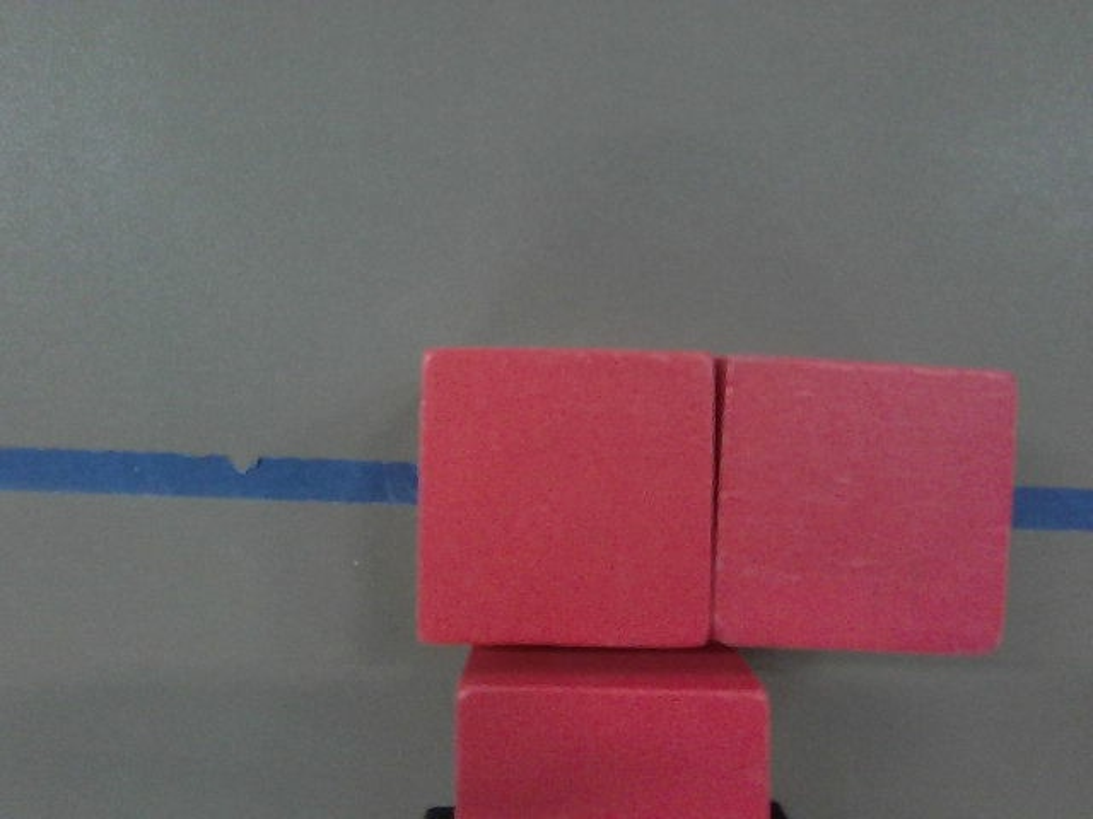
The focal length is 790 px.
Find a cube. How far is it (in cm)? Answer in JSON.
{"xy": [567, 732], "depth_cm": 13.2}
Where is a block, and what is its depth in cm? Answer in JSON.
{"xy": [567, 490], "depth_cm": 13.9}
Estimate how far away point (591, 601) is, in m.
0.14
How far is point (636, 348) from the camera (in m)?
0.18
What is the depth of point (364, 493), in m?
0.18
